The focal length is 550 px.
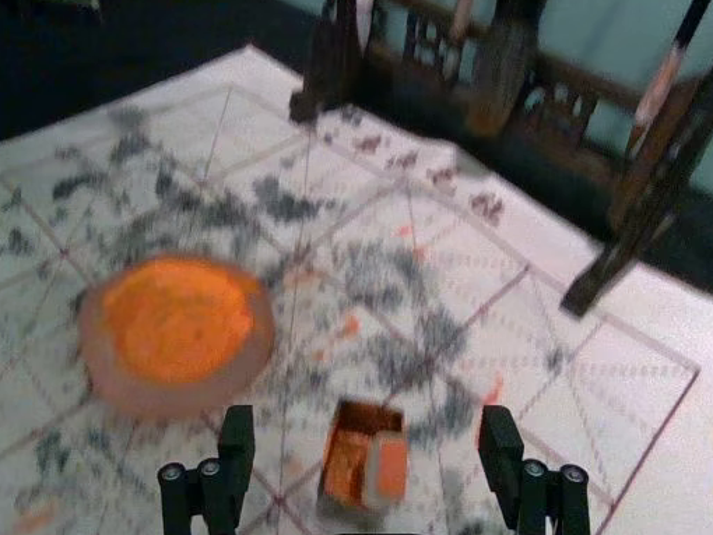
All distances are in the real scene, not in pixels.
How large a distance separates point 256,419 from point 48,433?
94 mm

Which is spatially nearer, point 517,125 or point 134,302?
point 134,302

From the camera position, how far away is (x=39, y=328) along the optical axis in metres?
0.28

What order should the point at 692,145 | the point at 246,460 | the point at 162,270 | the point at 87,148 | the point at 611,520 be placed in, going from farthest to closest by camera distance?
the point at 87,148
the point at 162,270
the point at 692,145
the point at 611,520
the point at 246,460

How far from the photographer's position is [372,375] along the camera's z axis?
0.896 feet

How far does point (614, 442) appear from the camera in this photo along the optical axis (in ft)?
0.84

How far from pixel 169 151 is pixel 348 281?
0.604ft

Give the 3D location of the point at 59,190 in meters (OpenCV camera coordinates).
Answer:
(-0.200, -0.052, 0.361)

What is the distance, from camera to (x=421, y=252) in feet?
1.07

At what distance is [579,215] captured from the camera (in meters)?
0.36

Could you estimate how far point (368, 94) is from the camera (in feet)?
1.51

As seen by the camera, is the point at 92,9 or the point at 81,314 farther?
the point at 92,9

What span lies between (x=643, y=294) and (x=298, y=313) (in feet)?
0.65

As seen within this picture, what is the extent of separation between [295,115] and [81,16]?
16.2 cm

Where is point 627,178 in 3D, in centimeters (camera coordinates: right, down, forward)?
(14.0, -4.7, 28.7)

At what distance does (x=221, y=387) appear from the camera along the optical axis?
0.836ft

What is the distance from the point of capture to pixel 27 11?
0.32 metres
